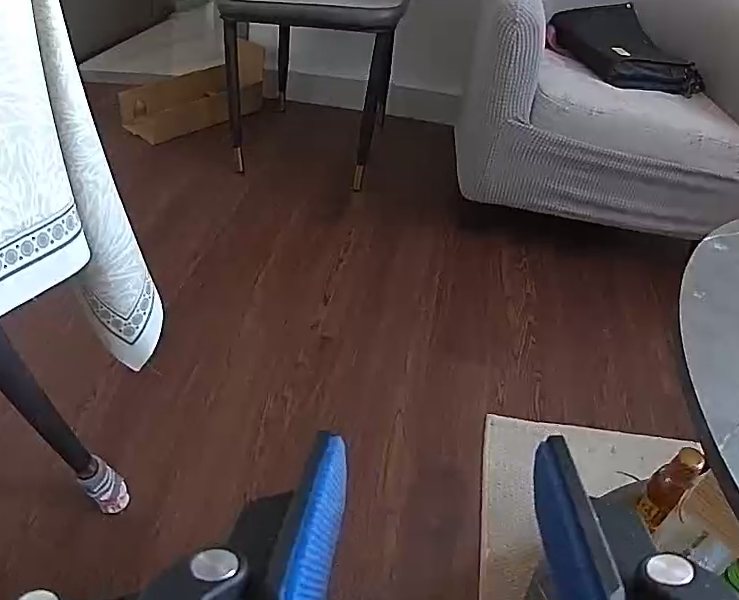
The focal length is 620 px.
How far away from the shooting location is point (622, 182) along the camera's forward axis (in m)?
1.129

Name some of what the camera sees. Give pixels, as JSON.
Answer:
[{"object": "pale rug", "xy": [522, 460]}]

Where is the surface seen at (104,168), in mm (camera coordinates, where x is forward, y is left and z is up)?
(464, 219, 106)

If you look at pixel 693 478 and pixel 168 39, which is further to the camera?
pixel 168 39

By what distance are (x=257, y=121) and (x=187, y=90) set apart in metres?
0.245

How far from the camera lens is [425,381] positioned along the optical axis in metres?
0.989

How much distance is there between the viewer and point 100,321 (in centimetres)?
54.0

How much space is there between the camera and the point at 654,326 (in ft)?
3.745

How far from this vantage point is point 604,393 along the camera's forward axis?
990 millimetres

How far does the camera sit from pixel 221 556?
86 millimetres

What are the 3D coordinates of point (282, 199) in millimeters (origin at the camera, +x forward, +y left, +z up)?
(1384, 201, 228)

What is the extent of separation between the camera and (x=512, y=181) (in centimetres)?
118.3

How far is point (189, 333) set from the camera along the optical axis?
1.031 meters

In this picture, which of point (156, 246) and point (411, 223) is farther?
point (411, 223)

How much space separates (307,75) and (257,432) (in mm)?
1238

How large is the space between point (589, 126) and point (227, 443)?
843 mm

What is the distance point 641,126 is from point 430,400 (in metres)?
0.653
